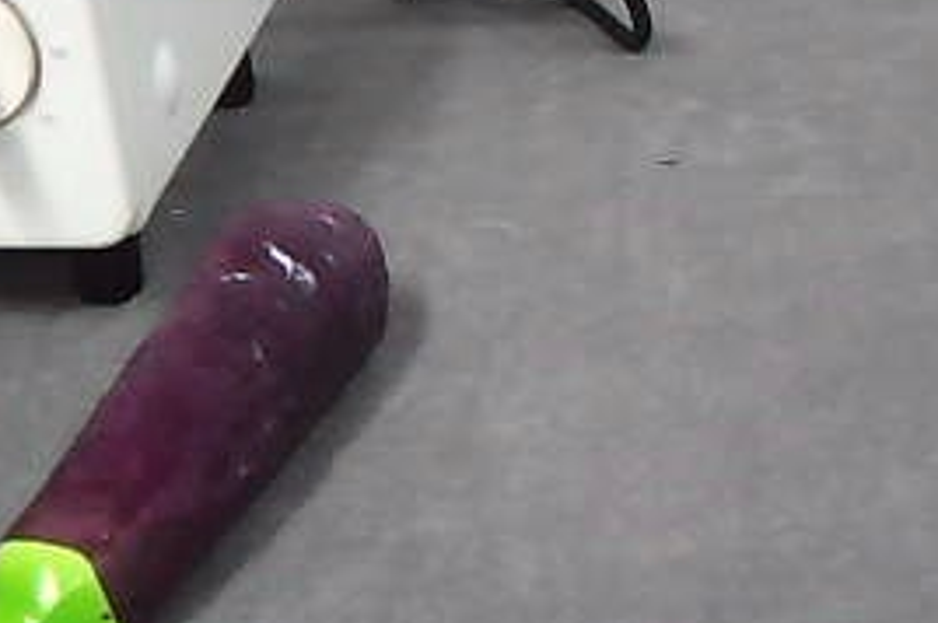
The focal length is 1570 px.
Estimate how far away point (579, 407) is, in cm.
39.4
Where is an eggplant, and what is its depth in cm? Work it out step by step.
Location: (264, 337)
Edges: (92, 415), (232, 515)
Apparent size = sqrt((232 - 92)^2 + (515 - 415)^2) = 172 px
True size ≈ 3.5 cm
Distance = focal length * true size / apparent size = 1570 * 3.5 / 172 = 31.9 cm
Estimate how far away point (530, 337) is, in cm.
42.3
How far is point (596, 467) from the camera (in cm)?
37.2
